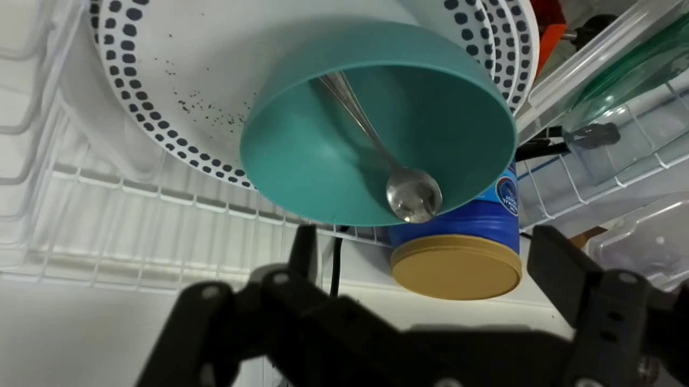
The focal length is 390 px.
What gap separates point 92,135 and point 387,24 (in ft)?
0.78

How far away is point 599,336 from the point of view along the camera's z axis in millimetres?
84

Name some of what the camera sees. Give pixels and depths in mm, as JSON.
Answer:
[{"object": "silver spoon", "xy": [371, 129], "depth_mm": 282}, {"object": "teal bowl", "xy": [302, 167], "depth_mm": 313}]

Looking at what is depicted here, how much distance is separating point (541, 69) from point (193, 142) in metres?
0.30

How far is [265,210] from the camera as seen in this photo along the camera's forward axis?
0.48m

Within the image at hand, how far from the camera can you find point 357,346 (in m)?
0.08

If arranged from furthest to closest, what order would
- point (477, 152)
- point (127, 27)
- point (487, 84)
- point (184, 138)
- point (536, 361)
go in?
point (184, 138) → point (477, 152) → point (127, 27) → point (487, 84) → point (536, 361)

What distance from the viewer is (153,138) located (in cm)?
31.9

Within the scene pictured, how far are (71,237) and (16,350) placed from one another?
0.314ft

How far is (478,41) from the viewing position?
247mm

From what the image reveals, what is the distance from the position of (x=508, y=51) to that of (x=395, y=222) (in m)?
0.15

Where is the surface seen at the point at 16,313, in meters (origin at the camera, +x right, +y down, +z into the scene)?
(-0.262, 0.094, 0.313)

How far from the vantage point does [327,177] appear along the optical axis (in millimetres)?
327

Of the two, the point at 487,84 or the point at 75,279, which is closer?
the point at 487,84

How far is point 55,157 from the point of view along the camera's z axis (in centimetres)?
36.9

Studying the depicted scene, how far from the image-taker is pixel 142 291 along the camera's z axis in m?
0.37

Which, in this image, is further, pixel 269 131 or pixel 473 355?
pixel 269 131

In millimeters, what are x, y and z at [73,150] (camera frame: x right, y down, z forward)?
(-261, -42, 376)
